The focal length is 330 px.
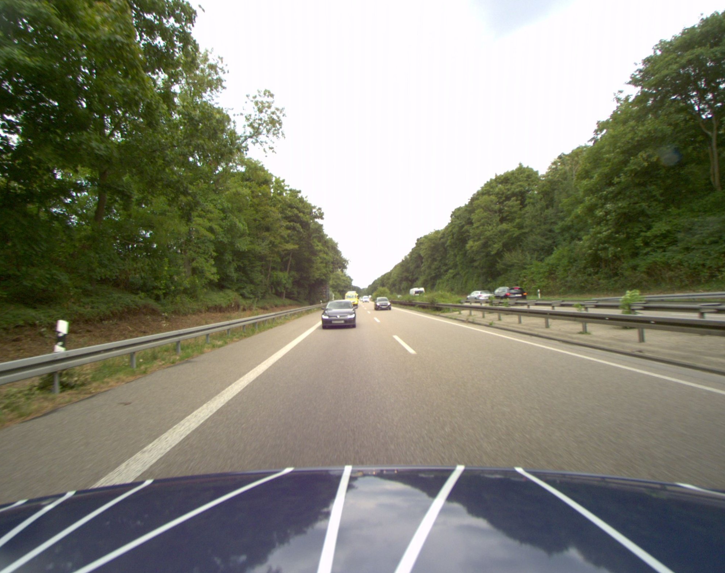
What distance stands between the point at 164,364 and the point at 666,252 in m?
34.2

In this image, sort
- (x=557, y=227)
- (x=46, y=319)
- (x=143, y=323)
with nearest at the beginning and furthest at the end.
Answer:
(x=46, y=319) → (x=143, y=323) → (x=557, y=227)

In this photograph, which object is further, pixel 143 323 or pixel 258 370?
pixel 143 323

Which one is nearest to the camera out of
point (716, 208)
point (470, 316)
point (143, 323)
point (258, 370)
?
point (258, 370)

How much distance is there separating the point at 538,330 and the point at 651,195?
26.1 metres

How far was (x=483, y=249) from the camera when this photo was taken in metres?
56.6

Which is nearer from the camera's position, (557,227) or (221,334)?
(221,334)

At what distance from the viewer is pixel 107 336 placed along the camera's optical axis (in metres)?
11.0

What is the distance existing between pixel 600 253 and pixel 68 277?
39728mm

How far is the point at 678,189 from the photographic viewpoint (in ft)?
103

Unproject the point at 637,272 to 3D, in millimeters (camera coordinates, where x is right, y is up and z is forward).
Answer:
(22832, 1129, 28833)

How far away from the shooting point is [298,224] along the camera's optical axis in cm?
3343

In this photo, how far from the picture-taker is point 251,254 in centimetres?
2881

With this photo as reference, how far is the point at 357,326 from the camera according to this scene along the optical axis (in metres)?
18.4

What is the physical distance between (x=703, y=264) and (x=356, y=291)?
46100mm

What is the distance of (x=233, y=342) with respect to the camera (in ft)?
42.4

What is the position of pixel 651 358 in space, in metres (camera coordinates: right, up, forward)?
(6.25, -1.58, 7.44)

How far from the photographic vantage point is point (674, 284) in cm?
2655

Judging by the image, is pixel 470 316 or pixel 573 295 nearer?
pixel 470 316

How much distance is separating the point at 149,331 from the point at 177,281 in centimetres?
419

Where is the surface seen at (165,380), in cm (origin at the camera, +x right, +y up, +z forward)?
(-429, -204, 691)

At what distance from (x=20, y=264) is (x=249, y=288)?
715 inches

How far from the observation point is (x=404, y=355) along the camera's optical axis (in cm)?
910
